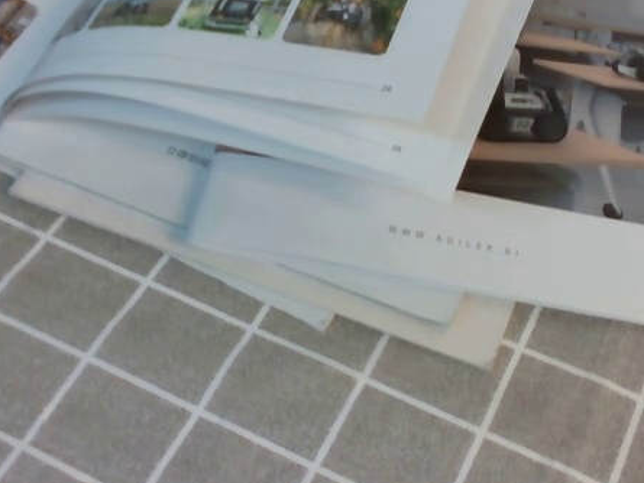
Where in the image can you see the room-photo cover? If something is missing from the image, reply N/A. [596, 114]
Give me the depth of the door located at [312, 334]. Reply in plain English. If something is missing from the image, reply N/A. N/A
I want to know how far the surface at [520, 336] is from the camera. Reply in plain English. It's 341 millimeters away.
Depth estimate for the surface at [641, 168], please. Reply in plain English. Roughly 381 millimeters from the viewpoint.
